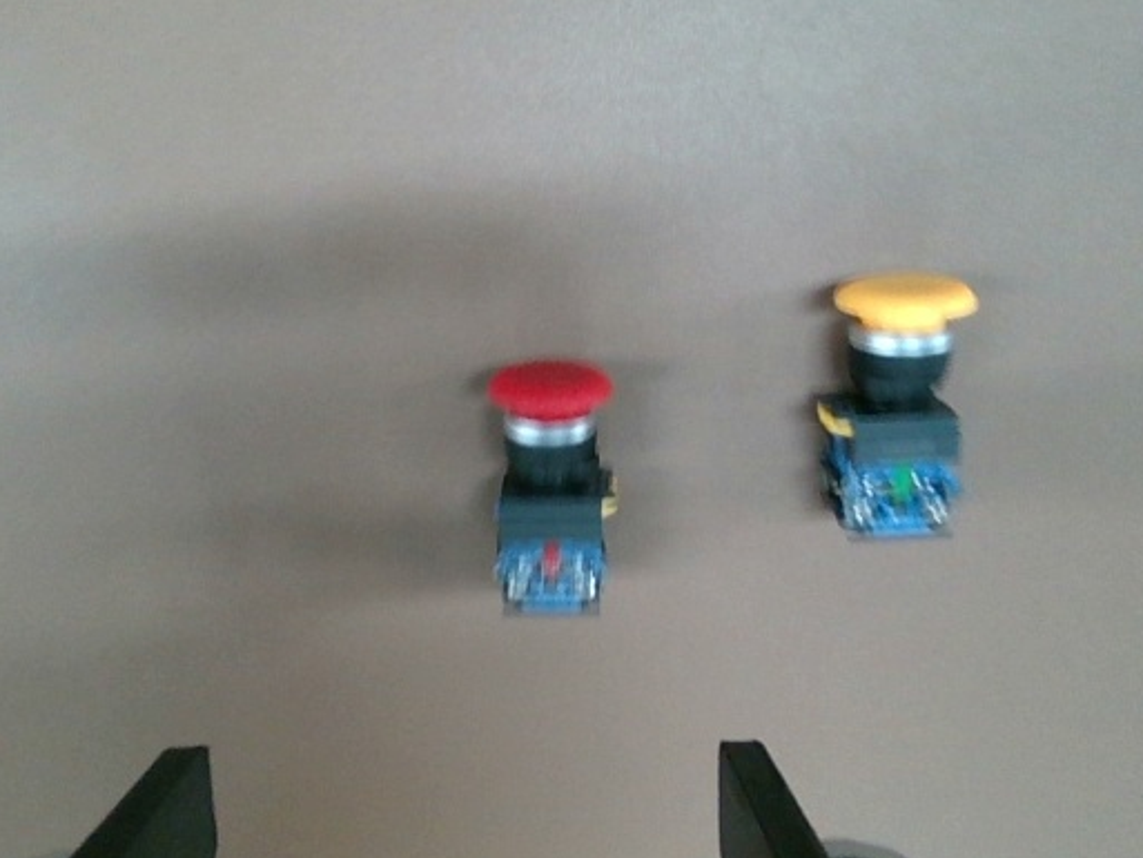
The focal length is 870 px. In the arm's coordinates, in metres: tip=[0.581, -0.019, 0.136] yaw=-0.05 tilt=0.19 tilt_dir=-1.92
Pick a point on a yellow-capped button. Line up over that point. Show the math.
Yellow-capped button: at (901, 301)
Where the gripper would land: (504, 527)
Offset right in the picture ~ 0.116 m
Offset up in the picture ~ 0.071 m
Picture right, in the arm's axes = (cos(yaw), sin(yaw)) = (cos(-0.05), sin(-0.05)) = (0.999, -0.050)
Picture up, in the arm's axes = (-sin(yaw), cos(yaw)) = (0.050, 0.999)
Move = offset right * picture right + offset up * picture up = 0.116 * (0.999, -0.050) + 0.071 * (0.050, 0.999) = (0.119, 0.065) m
New position = tip + move = (0.581, -0.019) + (0.119, 0.065) = (0.700, 0.046) m
Distance to move = sqrt(0.119**2 + 0.065**2) = 0.136 m
Already lined up (within 0.02 m)? 0.136 >= 0.02, so no
